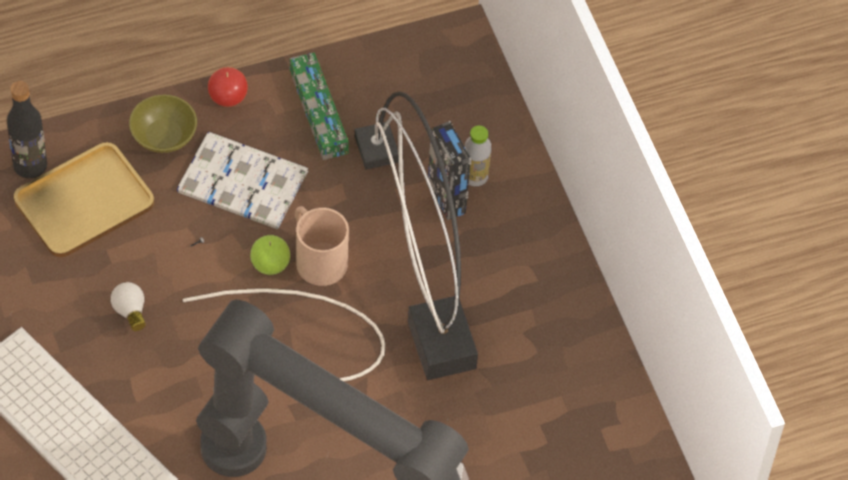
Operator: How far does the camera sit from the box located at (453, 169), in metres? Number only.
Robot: 4.92
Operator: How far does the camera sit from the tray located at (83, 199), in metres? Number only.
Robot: 5.05
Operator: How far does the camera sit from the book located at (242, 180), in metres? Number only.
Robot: 5.07
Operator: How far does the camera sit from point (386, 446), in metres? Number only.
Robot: 4.43
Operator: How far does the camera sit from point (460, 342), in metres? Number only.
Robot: 4.86
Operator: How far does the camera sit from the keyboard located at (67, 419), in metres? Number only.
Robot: 4.80
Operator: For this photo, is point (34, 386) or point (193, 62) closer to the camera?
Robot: point (34, 386)
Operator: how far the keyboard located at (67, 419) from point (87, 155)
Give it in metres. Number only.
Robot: 0.53
